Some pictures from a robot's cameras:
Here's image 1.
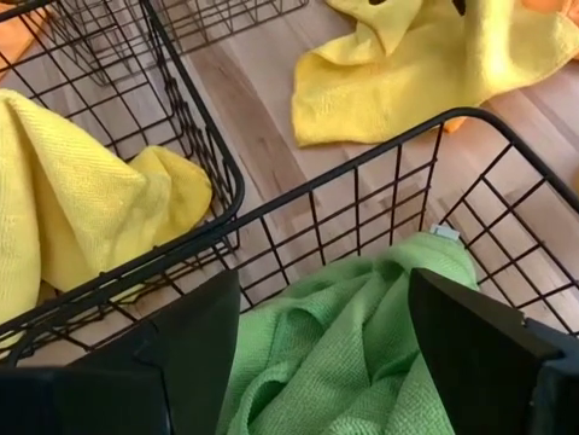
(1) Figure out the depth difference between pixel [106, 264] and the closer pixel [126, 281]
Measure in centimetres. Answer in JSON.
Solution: {"answer_cm": 8}
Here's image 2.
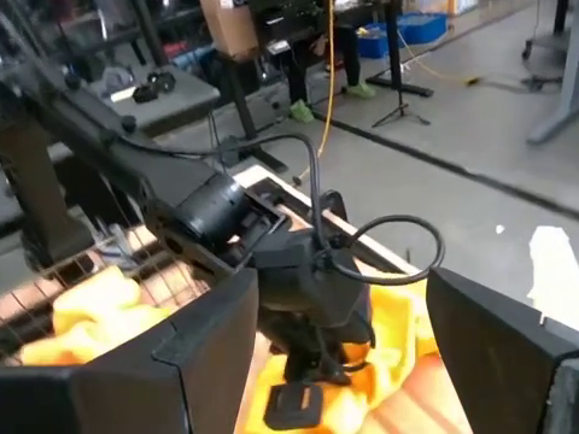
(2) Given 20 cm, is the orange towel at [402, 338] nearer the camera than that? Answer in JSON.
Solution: {"answer": false}
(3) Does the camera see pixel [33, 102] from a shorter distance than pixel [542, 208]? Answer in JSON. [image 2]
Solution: {"answer": true}
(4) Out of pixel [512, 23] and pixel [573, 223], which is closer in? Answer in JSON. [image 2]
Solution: {"answer": "pixel [573, 223]"}
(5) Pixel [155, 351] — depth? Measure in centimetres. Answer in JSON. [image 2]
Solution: {"answer_cm": 6}
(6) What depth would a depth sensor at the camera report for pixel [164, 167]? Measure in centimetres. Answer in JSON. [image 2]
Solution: {"answer_cm": 33}
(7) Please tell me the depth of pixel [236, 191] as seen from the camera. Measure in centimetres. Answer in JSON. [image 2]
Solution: {"answer_cm": 34}
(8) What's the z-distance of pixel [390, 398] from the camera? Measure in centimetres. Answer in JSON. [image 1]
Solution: {"answer_cm": 18}
